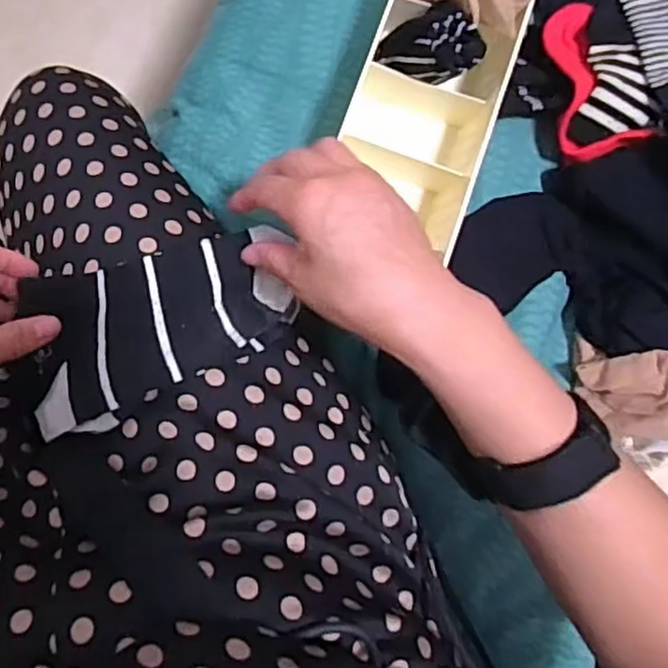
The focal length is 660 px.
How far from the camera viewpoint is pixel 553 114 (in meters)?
0.50

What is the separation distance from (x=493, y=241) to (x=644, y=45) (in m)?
0.18

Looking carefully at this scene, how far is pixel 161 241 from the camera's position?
1.309 feet

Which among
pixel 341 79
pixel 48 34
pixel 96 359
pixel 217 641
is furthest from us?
pixel 48 34

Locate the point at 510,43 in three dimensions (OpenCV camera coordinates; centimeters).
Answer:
(11.5, -19.3, 43.7)

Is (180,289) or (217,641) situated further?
(180,289)

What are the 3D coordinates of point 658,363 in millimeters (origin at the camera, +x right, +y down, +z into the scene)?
(204, 13, 480)

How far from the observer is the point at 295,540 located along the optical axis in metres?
0.38

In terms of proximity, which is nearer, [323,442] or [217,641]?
[217,641]

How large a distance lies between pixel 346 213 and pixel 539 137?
25.4cm

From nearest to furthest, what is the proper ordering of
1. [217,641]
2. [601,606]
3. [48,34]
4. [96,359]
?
[217,641] → [601,606] → [96,359] → [48,34]

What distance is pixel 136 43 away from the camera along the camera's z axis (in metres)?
0.92

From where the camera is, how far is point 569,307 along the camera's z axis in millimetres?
525

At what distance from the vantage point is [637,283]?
1.595ft

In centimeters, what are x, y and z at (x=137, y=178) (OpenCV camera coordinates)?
(-12.9, -10.3, 41.0)

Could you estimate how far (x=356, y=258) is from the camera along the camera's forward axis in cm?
31.8

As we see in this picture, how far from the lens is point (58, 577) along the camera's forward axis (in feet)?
1.08

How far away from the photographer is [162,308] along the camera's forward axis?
15.02 inches

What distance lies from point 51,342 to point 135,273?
63 mm

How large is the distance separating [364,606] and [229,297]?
0.573ft

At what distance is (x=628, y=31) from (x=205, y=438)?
416 mm

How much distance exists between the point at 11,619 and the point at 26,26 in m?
0.88

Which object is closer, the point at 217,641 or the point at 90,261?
the point at 217,641
